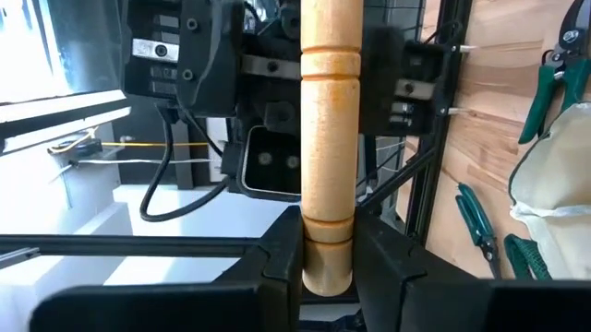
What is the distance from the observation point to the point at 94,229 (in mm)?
2745

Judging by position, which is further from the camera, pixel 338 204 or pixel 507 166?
pixel 507 166

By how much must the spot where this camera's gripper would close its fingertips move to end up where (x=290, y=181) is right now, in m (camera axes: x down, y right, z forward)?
(-0.010, -0.017, 0.064)

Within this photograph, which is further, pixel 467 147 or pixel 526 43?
pixel 467 147

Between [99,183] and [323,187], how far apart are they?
3.52 m

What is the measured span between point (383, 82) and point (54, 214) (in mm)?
3113

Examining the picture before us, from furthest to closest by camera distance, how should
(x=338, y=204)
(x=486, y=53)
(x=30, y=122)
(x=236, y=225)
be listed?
(x=236, y=225) > (x=30, y=122) > (x=486, y=53) > (x=338, y=204)

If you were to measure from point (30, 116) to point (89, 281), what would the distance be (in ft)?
6.32

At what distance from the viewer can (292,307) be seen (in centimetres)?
6.4

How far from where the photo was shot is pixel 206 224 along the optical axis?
10.640 ft

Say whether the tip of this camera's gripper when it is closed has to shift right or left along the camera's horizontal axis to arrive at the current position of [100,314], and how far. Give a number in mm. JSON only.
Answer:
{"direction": "left", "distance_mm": 34}

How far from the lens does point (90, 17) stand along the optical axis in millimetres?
2458

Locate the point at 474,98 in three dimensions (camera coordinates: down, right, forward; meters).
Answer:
(-0.113, 0.287, 0.495)

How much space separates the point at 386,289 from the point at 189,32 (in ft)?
0.48

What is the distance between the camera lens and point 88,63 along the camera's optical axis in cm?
250.1

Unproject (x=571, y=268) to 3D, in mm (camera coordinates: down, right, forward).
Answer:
(68, 178, 196)

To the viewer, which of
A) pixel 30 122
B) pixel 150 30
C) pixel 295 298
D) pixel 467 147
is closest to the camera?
pixel 295 298

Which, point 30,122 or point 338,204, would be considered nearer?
point 338,204

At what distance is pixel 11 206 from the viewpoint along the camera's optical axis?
2084 millimetres

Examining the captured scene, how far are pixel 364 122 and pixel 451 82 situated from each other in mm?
463

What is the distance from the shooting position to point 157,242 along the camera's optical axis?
0.59 meters

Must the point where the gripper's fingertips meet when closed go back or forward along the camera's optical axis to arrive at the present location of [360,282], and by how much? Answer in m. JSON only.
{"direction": "back", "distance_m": 0.023}

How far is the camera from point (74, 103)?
165.6cm

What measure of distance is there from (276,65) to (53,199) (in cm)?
305.0

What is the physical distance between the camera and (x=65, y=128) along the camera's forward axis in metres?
1.72

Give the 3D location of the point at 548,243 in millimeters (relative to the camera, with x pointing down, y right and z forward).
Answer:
(52, 169, 203)

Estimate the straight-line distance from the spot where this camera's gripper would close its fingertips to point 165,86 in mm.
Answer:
123
